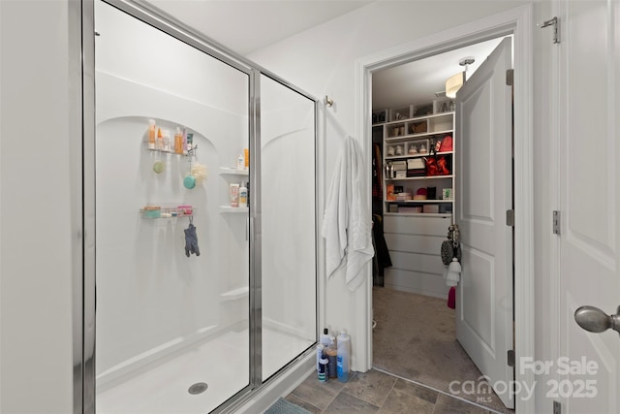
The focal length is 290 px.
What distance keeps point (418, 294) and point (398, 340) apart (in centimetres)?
142

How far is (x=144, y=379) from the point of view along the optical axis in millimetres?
1847

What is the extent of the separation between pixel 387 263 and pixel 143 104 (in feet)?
10.6

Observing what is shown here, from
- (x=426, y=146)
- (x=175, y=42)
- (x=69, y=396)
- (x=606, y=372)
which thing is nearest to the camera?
(x=606, y=372)

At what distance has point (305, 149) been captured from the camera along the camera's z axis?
2.21 m

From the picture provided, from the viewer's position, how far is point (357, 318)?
6.52ft

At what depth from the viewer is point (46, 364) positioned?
77 centimetres

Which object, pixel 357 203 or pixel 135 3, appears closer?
pixel 135 3

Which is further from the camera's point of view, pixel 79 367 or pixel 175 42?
pixel 175 42

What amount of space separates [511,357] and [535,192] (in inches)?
35.6

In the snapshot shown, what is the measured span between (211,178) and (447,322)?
2535 mm

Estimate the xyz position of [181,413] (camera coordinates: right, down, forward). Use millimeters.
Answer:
(-683, 1098, 1551)

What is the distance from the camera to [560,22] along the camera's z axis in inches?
41.5

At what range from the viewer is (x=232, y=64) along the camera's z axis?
162 centimetres

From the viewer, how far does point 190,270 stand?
2277 millimetres

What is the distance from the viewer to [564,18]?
102cm

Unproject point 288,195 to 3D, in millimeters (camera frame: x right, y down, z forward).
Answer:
(-163, -87, 2186)

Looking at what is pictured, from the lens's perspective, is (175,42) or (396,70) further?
(396,70)

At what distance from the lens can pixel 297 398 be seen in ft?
5.61

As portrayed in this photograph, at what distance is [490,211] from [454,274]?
2.20 ft

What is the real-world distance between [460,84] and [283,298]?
2.41 meters

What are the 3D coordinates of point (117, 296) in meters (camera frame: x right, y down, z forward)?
(-1.22, 0.56, 1.85)

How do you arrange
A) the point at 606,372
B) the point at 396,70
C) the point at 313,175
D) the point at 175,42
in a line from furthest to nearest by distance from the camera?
the point at 396,70, the point at 313,175, the point at 175,42, the point at 606,372
